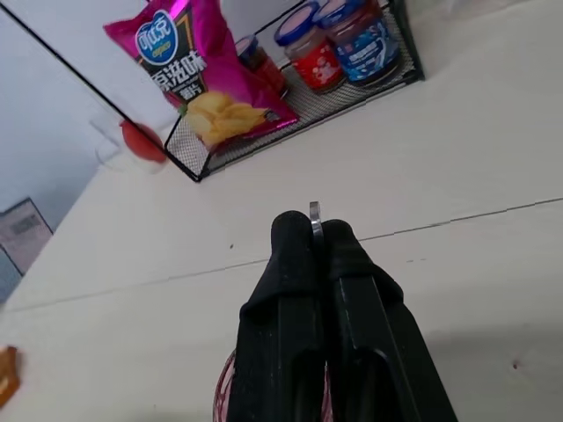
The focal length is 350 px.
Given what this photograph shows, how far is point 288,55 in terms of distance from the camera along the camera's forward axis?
0.383 meters

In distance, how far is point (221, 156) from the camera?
0.470 m

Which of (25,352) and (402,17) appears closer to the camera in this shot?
(402,17)

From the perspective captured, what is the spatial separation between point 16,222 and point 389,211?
1.130m

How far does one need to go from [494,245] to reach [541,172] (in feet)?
0.182

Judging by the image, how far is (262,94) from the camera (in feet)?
1.268

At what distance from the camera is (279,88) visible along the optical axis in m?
0.450

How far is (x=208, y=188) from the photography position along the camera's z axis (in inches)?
17.60

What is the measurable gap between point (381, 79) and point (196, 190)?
26.3 centimetres

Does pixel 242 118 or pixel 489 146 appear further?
pixel 242 118

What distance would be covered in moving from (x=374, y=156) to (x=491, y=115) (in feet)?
0.293

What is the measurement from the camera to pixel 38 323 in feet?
1.689

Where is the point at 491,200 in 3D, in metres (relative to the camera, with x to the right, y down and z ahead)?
(0.131, -0.007, 0.211)

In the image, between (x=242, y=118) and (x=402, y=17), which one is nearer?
(x=402, y=17)

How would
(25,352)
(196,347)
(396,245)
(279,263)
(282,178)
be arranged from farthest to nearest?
1. (25,352)
2. (282,178)
3. (196,347)
4. (396,245)
5. (279,263)

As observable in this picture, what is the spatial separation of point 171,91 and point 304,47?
152 mm

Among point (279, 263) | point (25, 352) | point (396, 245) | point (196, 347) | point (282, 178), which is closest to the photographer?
point (279, 263)

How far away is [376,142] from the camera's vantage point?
1.007 feet

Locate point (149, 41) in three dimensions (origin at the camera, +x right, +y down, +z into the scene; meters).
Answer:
(-0.132, -0.177, 0.357)

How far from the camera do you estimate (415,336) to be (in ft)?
0.206

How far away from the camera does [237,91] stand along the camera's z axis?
0.372m

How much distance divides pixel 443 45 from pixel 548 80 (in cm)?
12.2

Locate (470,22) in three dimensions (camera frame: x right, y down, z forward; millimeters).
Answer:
(191, -188, 339)
